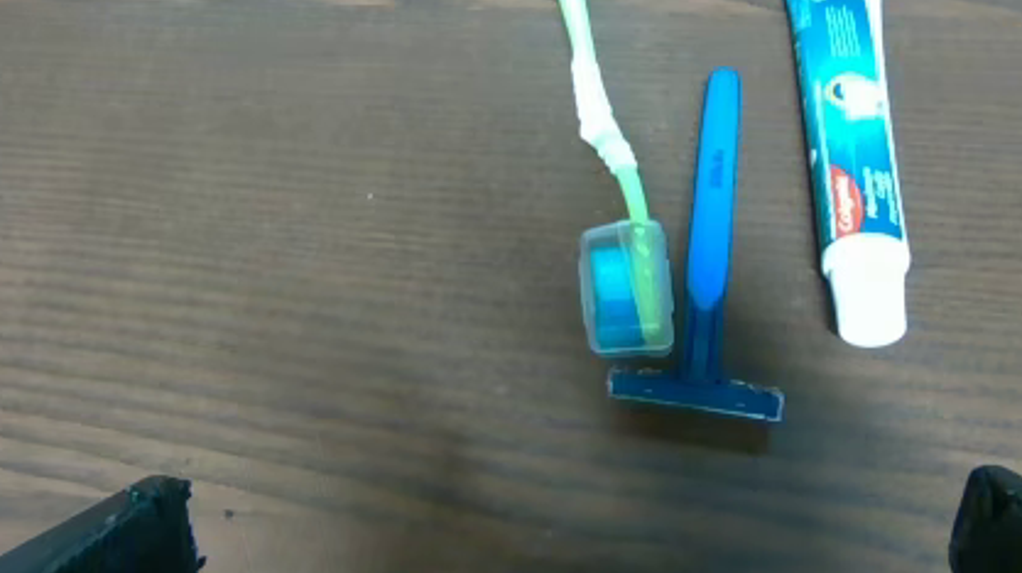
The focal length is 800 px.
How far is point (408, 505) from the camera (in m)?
0.192
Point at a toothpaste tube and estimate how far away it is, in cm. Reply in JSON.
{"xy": [832, 1], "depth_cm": 25.6}
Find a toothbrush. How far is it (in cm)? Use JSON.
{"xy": [596, 123], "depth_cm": 25.1}
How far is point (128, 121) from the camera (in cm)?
26.7
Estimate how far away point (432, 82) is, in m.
0.268
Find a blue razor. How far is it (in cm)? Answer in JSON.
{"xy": [689, 388], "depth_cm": 19.5}
